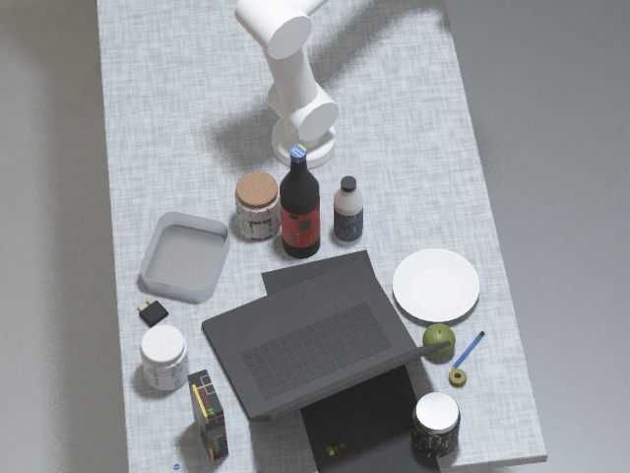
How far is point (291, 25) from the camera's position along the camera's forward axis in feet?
9.875

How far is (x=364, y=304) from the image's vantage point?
3190mm

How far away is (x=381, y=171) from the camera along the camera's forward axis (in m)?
3.385

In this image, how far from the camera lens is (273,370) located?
311.0cm

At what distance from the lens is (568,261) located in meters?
4.174

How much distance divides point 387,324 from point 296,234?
0.247m

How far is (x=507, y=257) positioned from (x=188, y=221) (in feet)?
3.799

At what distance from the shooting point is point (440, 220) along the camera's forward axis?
331.6 centimetres

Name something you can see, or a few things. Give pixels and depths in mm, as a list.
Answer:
- box (208, 415): 2881 mm
- jar (164, 358): 3020 mm

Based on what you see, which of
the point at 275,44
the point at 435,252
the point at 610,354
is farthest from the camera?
the point at 610,354

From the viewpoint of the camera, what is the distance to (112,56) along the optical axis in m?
3.569

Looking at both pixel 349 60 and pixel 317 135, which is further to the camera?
pixel 349 60

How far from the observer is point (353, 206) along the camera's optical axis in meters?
3.180

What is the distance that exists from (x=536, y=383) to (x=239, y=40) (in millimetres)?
1112

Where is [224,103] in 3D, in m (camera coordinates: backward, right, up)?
(-3.491, -0.190, 0.279)

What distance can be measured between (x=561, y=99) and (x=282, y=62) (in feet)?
5.039

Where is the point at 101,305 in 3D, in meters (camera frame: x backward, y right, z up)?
(-4.117, -0.529, -0.172)
